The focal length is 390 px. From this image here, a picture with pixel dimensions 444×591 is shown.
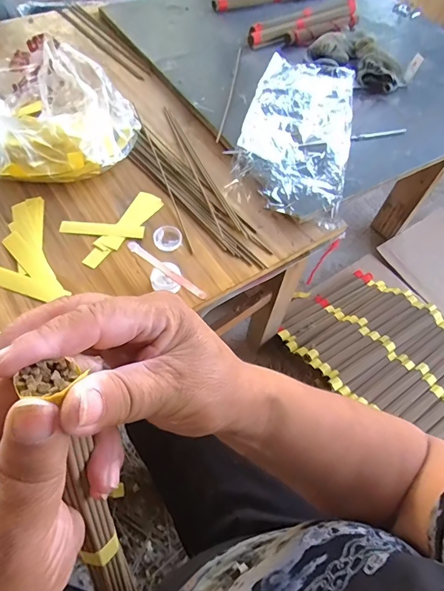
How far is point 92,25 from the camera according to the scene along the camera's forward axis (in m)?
0.81

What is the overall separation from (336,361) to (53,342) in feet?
2.48

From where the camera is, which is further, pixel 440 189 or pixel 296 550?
pixel 440 189

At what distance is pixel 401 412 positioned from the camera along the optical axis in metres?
0.76

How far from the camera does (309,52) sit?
30.39 inches

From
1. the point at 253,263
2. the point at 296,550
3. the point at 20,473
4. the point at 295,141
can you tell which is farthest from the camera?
the point at 295,141

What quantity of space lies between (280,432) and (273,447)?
0.042ft

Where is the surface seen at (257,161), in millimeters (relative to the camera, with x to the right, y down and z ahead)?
(52, -197, 576)

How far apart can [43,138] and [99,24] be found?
0.47 metres

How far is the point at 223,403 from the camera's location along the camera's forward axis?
0.19 meters

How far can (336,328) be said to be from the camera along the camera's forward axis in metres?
0.87

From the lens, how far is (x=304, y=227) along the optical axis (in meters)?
0.56

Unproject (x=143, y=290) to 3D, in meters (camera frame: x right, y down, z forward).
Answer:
(-0.098, -0.006, 0.485)

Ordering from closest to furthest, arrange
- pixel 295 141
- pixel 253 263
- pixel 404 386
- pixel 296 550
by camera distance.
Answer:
pixel 296 550, pixel 253 263, pixel 295 141, pixel 404 386

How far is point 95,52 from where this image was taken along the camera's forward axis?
0.76m

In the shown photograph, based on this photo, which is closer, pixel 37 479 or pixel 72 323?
pixel 37 479

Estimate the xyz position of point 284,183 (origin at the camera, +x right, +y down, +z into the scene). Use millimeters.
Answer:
(92, -166, 579)

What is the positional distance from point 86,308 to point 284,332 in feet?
2.49

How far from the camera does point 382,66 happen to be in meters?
0.74

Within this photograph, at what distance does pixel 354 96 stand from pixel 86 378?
0.76 meters

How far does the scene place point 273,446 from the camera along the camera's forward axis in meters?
0.23

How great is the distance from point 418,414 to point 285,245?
0.46 metres

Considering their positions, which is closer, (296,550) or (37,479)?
(37,479)
